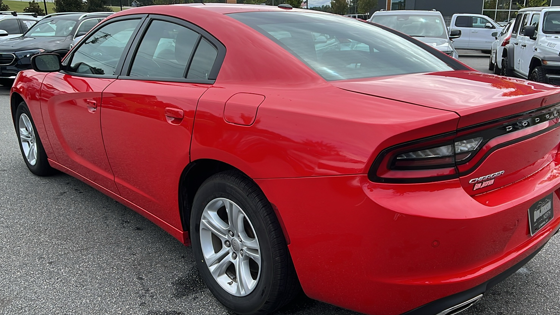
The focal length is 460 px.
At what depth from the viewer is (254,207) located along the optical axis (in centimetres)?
201

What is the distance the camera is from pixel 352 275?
5.78 ft

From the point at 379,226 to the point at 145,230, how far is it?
2.24m

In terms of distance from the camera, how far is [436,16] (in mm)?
10327

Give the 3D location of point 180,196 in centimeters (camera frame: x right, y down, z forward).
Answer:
(-54, 21, 252)

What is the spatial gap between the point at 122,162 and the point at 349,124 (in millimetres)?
1771

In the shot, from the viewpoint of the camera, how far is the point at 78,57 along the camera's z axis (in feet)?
11.9

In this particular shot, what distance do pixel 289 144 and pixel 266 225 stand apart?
0.39 metres

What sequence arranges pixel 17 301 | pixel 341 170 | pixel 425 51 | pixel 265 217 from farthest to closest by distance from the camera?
pixel 425 51
pixel 17 301
pixel 265 217
pixel 341 170

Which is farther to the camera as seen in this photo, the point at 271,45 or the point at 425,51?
the point at 425,51

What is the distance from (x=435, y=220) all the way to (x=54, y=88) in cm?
318

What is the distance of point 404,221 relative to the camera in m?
1.59

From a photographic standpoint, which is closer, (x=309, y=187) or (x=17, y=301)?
(x=309, y=187)

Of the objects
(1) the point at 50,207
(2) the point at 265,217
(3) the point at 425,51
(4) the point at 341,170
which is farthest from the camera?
(1) the point at 50,207

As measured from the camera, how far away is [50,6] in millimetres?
67259

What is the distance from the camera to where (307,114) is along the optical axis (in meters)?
1.84

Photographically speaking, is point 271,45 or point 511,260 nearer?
point 511,260

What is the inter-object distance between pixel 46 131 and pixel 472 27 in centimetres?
1951

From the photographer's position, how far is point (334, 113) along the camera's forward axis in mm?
1776

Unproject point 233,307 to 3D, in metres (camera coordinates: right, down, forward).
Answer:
(-0.23, 0.75, 2.27)

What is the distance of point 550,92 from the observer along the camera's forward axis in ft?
6.79

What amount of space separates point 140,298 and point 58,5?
45409 mm

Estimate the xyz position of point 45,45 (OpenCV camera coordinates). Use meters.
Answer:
(-5.21, -2.49, 10.45)
